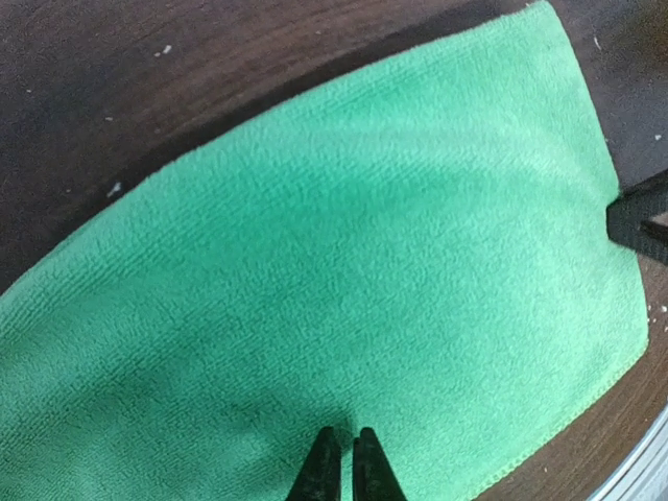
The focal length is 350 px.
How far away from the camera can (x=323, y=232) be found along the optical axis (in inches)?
3.71

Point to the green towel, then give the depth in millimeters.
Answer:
[344,261], 96 millimeters

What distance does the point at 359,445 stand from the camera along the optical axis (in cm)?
8.1

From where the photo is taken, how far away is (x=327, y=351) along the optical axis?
0.319 ft

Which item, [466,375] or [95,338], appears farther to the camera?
[466,375]

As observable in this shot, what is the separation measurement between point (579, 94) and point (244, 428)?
0.17m

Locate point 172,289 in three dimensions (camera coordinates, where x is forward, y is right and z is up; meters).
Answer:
(0.087, -0.046, -0.008)

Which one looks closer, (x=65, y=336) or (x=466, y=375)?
(x=65, y=336)

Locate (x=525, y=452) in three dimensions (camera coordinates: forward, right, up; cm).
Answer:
(12.0, 7.7, -8.1)

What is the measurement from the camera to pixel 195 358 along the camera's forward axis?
0.09 metres

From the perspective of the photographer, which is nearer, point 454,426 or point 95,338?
point 95,338

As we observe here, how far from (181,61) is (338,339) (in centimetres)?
9.9

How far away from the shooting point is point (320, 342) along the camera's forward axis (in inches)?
3.81

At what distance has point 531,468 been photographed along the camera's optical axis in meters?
0.14

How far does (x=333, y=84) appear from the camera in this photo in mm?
92

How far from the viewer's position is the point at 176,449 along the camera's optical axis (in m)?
0.09

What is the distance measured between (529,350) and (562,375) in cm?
2.5

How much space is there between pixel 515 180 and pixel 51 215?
153 mm
